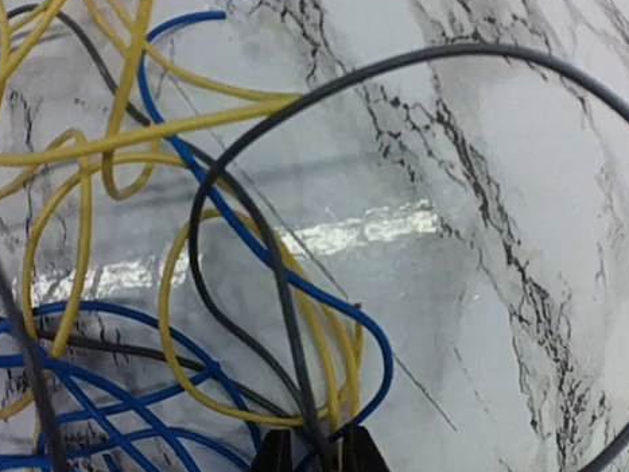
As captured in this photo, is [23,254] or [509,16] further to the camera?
[509,16]

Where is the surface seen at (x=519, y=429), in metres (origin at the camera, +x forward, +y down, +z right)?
(0.111, 0.053, 0.055)

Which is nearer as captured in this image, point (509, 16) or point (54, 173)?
point (54, 173)

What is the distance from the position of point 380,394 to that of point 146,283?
6.0 centimetres

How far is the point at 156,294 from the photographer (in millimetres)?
99

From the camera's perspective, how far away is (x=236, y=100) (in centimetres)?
10.5

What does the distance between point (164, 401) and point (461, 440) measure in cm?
7.4

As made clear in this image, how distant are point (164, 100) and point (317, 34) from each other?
0.04 m

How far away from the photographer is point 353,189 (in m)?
0.11

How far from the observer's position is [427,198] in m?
0.11

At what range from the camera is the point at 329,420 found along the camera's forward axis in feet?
0.34

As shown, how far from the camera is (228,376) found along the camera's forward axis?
100 mm

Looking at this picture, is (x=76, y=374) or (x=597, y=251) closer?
(x=76, y=374)

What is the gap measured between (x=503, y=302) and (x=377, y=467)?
5.7cm

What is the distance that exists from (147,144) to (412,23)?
0.250 feet

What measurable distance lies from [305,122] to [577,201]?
0.08m

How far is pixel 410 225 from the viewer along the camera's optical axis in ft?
0.36

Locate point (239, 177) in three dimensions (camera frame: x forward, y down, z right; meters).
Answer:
(0.104, -0.013, -0.017)

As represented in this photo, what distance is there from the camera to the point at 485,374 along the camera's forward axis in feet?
0.36

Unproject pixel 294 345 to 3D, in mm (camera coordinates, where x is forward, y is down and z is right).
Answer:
(103, 25, -5)

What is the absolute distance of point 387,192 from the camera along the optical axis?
110 mm
